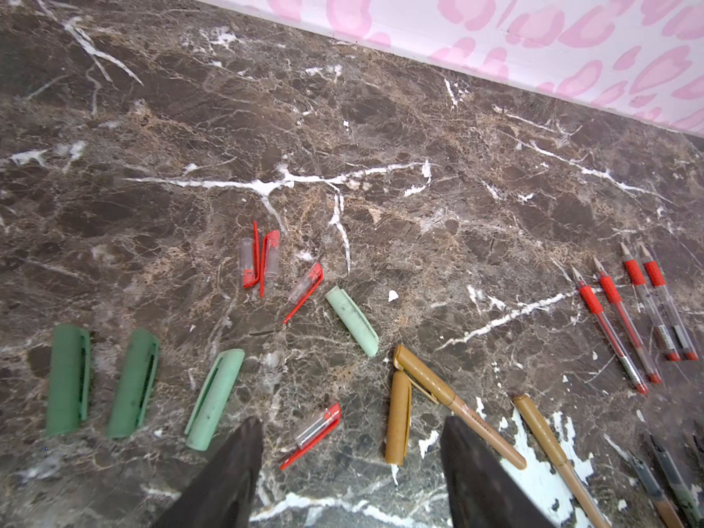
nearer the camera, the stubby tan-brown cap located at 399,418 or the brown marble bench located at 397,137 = The stubby tan-brown cap
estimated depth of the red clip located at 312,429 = 21 cm
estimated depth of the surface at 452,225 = 31 cm
